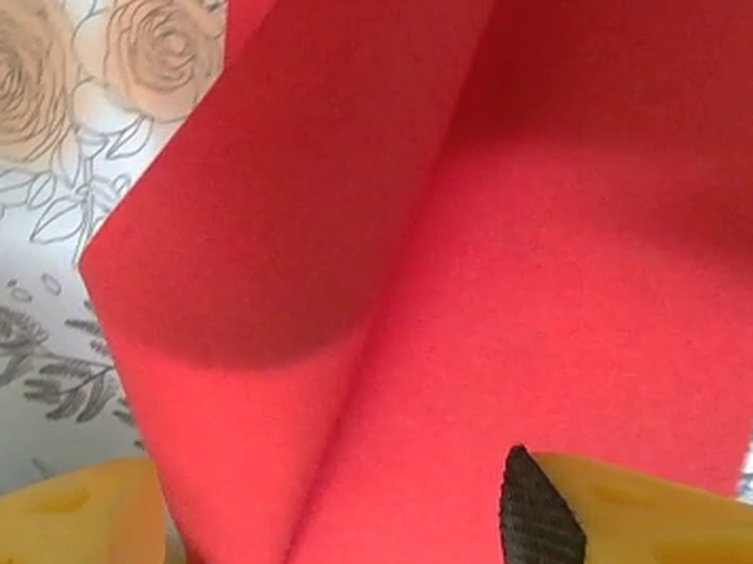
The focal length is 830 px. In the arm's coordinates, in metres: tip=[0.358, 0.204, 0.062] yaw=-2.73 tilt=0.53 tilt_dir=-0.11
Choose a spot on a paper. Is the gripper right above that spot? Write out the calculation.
Paper: pixel (578, 180)
Going straight down, the gripper lands at: (472, 342)
Error right in the picture ≈ 0.016 m
Error up in the picture ≈ 0.028 m
Picture right, in the arm's axes = (cos(yaw), sin(yaw)) = (cos(-2.73), sin(-2.73)) = (-0.916, -0.400)
Picture up, in the arm's axes = (-sin(yaw), cos(yaw)) = (0.400, -0.916)
Move = error right × picture right + error up × picture up = 0.016 × (-0.916, -0.400) + 0.028 × (0.400, -0.916) = (-0.003, -0.032) m
New position = tip + move = (0.358, 0.204) + (-0.003, -0.032) = (0.355, 0.172) m
Length of the move = √((-0.003)² + (-0.032)²) = 0.032 m
Lined up (within 0.02 m)? 0.032 ≥ 0.02, so no
